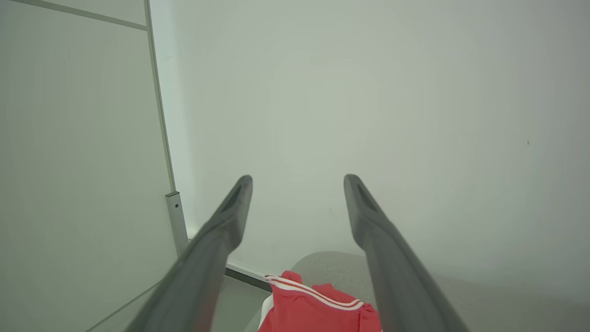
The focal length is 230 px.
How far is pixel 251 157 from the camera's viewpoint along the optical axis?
2.372 ft

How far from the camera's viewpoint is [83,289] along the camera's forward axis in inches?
22.36

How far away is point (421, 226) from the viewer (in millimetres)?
546

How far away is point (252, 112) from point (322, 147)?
0.815 feet

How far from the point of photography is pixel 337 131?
593mm

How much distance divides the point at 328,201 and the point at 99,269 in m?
0.678

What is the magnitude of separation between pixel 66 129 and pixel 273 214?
580 millimetres

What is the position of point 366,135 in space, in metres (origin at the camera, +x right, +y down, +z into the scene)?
(0.175, -0.101, 0.564)

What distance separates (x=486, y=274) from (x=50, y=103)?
3.570ft

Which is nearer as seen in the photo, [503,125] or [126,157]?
[503,125]

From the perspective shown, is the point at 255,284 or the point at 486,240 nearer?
the point at 486,240

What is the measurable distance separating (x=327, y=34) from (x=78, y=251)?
2.805 feet

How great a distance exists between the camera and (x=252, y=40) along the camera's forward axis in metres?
0.639

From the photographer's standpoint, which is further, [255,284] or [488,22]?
[255,284]

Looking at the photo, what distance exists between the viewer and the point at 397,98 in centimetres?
52.0

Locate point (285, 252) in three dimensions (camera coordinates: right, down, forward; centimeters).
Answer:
(-3.7, 25.4, 73.4)

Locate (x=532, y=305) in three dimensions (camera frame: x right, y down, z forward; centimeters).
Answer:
(38.3, 21.2, 33.9)

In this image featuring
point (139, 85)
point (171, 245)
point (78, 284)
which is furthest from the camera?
point (171, 245)

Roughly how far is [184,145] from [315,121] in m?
0.518

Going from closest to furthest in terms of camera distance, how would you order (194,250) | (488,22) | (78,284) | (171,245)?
(194,250) → (488,22) → (78,284) → (171,245)

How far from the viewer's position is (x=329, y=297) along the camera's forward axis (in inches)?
13.43

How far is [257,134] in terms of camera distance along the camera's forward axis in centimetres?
69.6

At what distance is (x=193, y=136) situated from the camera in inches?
31.85
